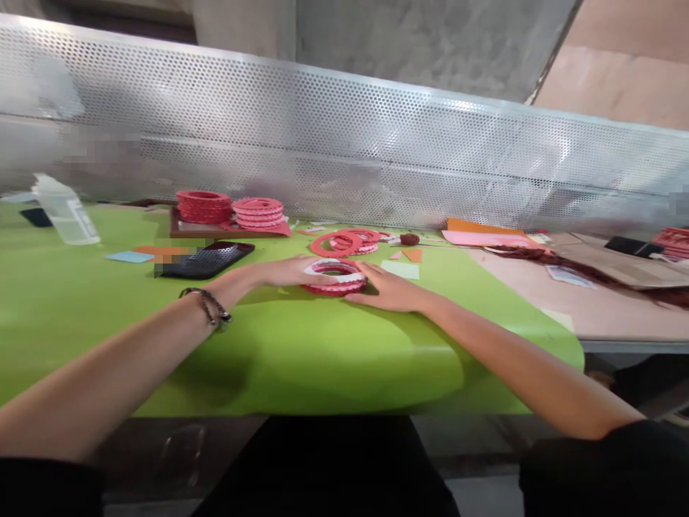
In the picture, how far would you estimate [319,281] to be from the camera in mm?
312

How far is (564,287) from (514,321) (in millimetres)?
245

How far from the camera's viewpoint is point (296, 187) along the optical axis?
1.124 metres

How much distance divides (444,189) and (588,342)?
2.593ft

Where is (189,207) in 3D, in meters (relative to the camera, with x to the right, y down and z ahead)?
(-0.369, -0.163, 0.589)

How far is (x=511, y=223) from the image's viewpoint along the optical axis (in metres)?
0.849

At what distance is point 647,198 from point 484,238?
790 mm

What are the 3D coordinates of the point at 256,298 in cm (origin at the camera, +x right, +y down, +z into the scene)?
(-11.5, 7.0, 31.4)

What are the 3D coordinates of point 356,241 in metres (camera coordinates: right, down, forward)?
(0.030, -0.053, 0.516)

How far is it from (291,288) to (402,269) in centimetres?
22.5

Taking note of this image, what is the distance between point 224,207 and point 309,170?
22.74 inches

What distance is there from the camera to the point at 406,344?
0.834ft

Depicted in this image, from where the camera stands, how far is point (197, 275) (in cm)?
36.6

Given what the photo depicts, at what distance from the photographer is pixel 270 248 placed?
20.73 inches

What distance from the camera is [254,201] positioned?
623 millimetres

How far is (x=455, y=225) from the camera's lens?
0.790 meters

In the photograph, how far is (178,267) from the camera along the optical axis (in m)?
0.368
